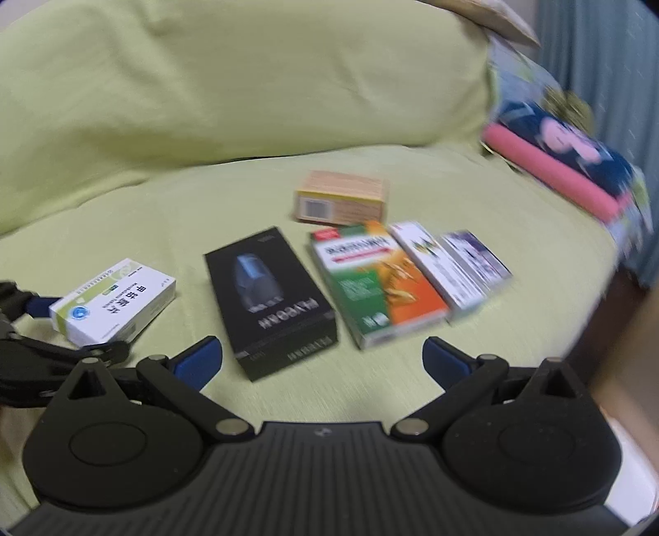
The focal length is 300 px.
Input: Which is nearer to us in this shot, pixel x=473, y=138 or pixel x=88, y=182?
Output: Pixel x=88, y=182
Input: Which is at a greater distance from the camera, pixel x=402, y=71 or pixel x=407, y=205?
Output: Pixel x=402, y=71
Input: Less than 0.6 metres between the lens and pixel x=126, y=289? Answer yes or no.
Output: Yes
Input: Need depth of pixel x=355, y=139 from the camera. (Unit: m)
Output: 0.674 metres
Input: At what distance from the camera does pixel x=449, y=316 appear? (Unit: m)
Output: 0.261 metres
